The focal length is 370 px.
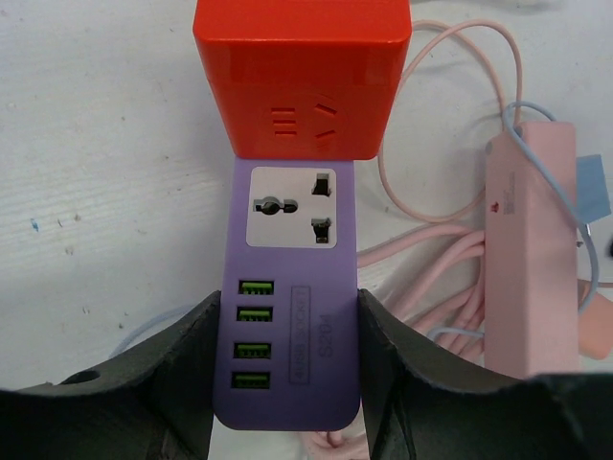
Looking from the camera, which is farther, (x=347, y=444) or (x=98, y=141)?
(x=347, y=444)

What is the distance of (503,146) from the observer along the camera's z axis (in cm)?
21.4

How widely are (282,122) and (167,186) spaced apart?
0.323ft

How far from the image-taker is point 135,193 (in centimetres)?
19.1

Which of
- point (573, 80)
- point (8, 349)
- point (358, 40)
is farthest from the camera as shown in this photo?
point (573, 80)

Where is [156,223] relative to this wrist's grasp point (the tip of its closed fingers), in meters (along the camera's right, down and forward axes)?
(-0.073, -0.029, 0.046)

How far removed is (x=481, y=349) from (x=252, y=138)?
7.50 inches

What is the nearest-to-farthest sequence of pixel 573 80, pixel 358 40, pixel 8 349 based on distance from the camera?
pixel 358 40 < pixel 8 349 < pixel 573 80

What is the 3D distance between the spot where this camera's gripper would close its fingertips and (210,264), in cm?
7.2

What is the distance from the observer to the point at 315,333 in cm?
12.7

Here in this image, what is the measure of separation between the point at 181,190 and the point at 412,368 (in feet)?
0.53

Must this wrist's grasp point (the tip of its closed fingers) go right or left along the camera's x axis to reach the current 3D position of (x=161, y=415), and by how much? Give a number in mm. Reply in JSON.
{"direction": "left", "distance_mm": 24}

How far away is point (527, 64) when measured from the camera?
26.2 centimetres

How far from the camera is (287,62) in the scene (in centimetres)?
10.0

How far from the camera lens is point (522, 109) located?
261mm

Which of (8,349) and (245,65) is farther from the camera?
(8,349)

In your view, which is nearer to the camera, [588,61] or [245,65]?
[245,65]

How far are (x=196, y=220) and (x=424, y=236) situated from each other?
0.455 feet

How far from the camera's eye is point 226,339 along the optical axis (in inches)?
4.92

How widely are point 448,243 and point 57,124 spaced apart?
0.23 m

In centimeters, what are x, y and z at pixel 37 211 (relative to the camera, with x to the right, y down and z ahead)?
(-13.3, -1.1, 17.8)

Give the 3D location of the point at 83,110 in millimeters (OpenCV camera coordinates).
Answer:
(-113, -61, 183)

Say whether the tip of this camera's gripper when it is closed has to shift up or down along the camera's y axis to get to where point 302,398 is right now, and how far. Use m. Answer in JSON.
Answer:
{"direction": "down", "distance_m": 0.029}

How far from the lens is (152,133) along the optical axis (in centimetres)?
19.2

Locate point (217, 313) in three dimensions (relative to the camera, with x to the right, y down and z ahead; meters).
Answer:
(-0.032, 0.027, 0.127)

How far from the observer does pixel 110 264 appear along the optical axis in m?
0.19

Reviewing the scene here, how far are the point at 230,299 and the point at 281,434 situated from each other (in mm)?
127
